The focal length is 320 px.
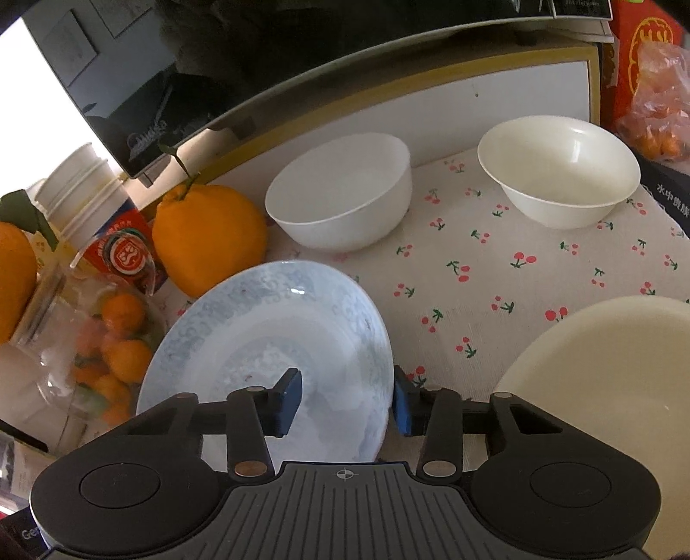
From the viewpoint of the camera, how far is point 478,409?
8.4 centimetres

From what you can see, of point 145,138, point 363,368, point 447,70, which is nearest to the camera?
point 363,368

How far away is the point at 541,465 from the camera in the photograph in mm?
52

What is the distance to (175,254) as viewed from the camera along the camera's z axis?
0.689ft

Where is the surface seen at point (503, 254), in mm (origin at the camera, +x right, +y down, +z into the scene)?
(99, -27, 185)

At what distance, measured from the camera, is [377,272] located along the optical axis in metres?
0.21

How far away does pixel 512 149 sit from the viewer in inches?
7.76

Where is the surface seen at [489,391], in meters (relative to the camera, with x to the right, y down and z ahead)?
(0.070, 0.046, 0.142)

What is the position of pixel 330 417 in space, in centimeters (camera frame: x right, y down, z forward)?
(-0.7, 5.6, 14.4)

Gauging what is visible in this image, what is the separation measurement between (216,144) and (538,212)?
0.969ft

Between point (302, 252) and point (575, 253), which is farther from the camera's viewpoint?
point (302, 252)

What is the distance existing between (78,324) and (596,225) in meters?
0.38

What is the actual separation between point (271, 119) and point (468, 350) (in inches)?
10.19

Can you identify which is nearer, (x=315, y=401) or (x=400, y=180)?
(x=315, y=401)

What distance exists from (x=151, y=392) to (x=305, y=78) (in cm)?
23.1

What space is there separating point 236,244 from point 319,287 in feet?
0.30

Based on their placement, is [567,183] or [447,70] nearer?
[567,183]

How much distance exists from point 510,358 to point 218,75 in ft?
0.83

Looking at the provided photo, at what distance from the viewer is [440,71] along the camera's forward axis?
21.9 centimetres

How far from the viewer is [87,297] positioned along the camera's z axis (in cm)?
19.0

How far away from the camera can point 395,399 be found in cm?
10.8

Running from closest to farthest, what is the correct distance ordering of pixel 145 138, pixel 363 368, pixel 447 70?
1. pixel 363 368
2. pixel 145 138
3. pixel 447 70

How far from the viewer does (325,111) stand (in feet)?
0.80
